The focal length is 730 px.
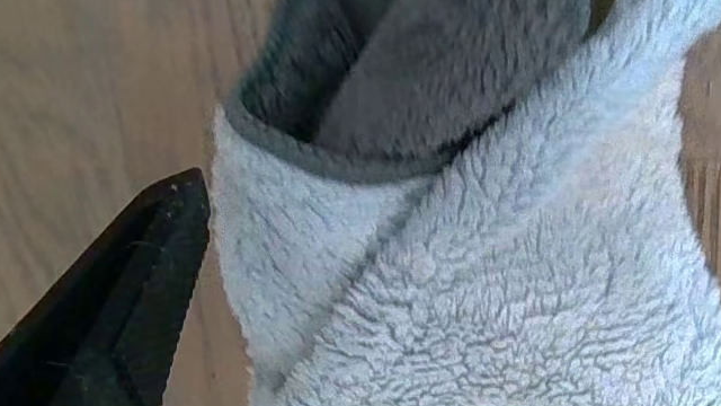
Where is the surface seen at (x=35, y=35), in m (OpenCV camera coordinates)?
(-0.078, -0.040, 0.186)

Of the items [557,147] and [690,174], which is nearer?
[557,147]

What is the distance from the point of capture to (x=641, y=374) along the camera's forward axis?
146 mm

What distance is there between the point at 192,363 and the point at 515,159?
126mm

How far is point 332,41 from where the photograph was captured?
0.442ft

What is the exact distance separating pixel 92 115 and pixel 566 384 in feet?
0.43

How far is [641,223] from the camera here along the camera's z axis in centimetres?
14.0

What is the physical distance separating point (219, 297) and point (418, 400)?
7.6cm

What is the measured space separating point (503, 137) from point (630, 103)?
0.02 meters

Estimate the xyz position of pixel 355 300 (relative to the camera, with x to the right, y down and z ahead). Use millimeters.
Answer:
(-1, 18, 133)

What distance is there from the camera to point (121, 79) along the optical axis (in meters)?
0.19

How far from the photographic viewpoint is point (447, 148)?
0.12m

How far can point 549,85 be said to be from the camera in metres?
0.12

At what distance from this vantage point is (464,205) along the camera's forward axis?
12.3cm

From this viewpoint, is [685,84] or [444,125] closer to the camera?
[444,125]

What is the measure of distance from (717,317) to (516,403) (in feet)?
0.16

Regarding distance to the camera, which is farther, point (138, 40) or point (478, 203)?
point (138, 40)

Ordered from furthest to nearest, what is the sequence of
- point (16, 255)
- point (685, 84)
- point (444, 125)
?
point (16, 255) → point (685, 84) → point (444, 125)

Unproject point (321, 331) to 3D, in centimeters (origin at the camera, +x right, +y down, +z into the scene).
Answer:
(-0.7, 2.4, 13.9)

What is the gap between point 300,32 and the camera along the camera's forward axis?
0.441 ft

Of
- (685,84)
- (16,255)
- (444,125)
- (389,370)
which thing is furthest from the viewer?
(16,255)

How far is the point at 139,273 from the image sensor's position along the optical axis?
9.6cm

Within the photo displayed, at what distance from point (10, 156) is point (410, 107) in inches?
4.97
